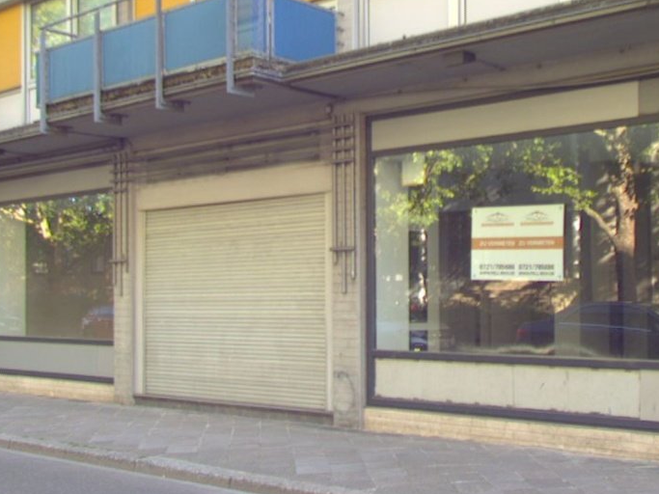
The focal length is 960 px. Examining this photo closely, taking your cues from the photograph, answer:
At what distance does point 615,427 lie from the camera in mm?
8586

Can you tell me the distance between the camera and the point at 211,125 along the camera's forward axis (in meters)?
12.0

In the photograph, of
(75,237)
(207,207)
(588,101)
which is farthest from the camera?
(75,237)

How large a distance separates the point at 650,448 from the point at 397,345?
3211 millimetres

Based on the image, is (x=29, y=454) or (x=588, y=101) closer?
(x=588, y=101)

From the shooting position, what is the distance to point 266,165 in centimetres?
1151

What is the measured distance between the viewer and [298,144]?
1096 cm

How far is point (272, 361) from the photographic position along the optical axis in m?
11.4

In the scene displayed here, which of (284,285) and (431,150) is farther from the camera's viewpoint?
(284,285)

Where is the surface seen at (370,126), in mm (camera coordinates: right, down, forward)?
(442, -1260, 10546)

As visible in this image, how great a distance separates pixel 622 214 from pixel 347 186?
7.63 m

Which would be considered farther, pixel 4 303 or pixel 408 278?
pixel 4 303

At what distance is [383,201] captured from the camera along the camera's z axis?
35.0 feet

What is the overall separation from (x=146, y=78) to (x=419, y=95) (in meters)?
3.06

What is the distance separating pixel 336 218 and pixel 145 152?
3617 mm

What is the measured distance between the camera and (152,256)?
42.2 feet

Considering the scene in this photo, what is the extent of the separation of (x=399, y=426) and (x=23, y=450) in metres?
4.10

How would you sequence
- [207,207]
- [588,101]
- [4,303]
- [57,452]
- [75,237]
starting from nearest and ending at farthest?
[588,101] < [57,452] < [207,207] < [4,303] < [75,237]

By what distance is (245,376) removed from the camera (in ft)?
37.9

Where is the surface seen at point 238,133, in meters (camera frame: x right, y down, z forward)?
(-1.10, -1.33, 11.71)

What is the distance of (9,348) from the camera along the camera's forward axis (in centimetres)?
1522

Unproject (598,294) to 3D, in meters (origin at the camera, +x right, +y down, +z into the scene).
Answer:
(4.12, 0.72, 14.77)

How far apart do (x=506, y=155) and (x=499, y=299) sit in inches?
405
